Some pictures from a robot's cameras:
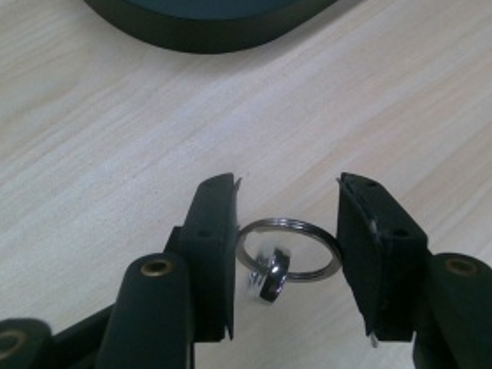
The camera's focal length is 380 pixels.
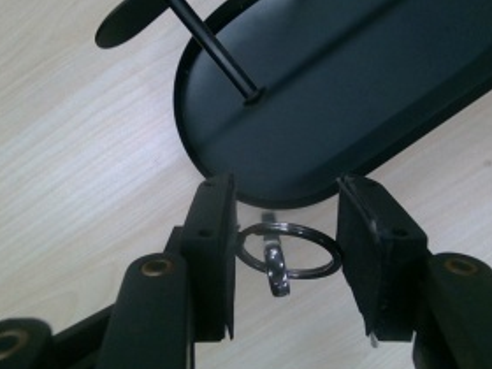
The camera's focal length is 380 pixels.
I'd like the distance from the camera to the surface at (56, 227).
30.6 cm

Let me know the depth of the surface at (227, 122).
29.1 cm

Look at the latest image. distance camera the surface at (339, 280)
30.9 cm

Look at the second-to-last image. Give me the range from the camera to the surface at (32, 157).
16.5 cm

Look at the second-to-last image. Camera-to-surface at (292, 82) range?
18.6 cm

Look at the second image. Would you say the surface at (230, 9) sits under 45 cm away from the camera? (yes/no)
yes

